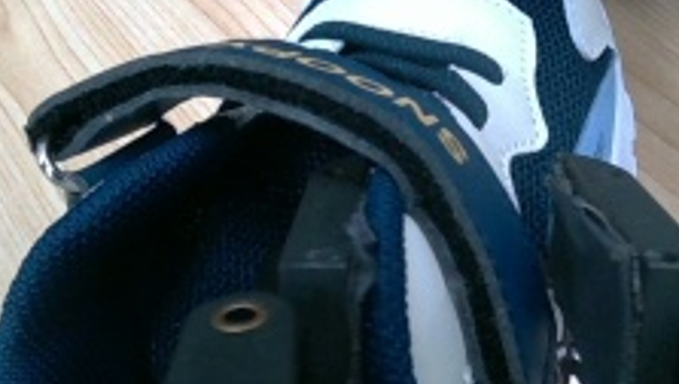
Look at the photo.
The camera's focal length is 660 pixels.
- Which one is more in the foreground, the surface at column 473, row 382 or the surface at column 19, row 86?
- the surface at column 473, row 382
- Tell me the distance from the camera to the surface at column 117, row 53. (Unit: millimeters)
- ~233 millimeters
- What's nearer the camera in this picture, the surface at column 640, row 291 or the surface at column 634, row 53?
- the surface at column 640, row 291
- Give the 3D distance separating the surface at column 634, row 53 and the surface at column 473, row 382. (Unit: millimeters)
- ~135 millimeters
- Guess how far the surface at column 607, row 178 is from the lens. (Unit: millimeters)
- ~91 millimeters
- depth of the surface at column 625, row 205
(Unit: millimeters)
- ~82 millimeters
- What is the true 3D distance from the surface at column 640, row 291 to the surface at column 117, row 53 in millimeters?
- ~204 millimeters
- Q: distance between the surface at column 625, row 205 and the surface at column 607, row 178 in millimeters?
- ~9 millimeters
